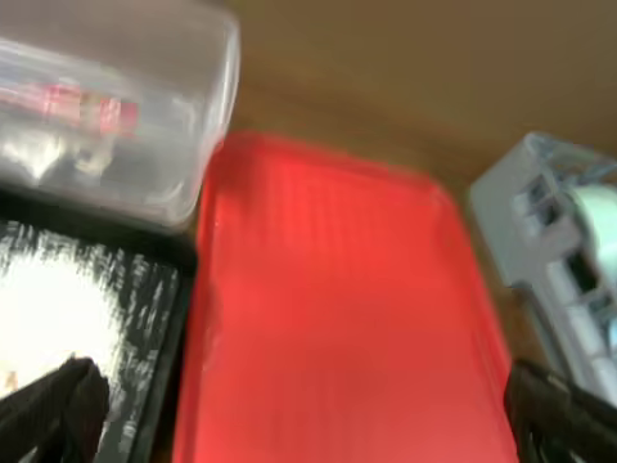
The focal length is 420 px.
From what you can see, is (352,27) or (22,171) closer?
(22,171)

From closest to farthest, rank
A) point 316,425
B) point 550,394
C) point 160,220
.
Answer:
point 550,394 < point 316,425 < point 160,220

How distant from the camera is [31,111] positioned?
1.034ft

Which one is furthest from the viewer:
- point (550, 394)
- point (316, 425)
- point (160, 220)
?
point (160, 220)

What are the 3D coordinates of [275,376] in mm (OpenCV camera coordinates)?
(-25, 109, 315)

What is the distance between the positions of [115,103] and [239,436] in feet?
0.913

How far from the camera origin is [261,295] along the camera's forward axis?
1.149 feet

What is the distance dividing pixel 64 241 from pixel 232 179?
15.8 centimetres

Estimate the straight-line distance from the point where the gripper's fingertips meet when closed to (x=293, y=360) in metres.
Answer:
0.242

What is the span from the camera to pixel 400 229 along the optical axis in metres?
0.463

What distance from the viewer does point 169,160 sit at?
374mm

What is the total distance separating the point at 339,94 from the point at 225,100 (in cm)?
29.6

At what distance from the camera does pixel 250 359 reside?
315 mm

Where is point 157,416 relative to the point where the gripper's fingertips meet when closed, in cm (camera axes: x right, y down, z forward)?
(-9.3, 8.1, 16.2)

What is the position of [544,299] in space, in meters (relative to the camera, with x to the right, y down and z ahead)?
(0.244, 0.070, 0.429)

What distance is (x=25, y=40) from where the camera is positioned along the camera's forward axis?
40.6cm

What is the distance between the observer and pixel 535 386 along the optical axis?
0.083 metres

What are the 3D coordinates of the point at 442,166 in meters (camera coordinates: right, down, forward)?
(0.184, -0.089, 0.574)

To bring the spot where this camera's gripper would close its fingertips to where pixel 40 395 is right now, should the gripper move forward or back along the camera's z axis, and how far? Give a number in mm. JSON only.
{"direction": "back", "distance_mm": 22}

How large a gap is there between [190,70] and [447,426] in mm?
417

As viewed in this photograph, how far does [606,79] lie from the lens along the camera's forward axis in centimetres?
61.3

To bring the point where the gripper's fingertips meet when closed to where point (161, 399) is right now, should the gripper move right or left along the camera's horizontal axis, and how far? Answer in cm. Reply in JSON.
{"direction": "left", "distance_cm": 9.2}

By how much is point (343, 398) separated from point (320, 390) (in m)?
0.020

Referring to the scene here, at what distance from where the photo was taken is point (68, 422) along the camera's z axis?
8.1 cm

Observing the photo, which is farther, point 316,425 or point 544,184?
point 544,184

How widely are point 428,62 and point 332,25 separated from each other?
14.8 cm
